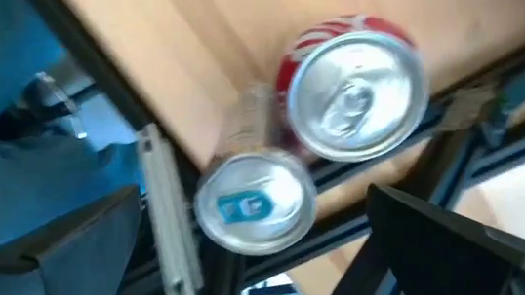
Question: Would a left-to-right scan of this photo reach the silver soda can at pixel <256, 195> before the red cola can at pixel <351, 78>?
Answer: yes

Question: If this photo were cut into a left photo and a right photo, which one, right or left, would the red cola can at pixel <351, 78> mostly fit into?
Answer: right

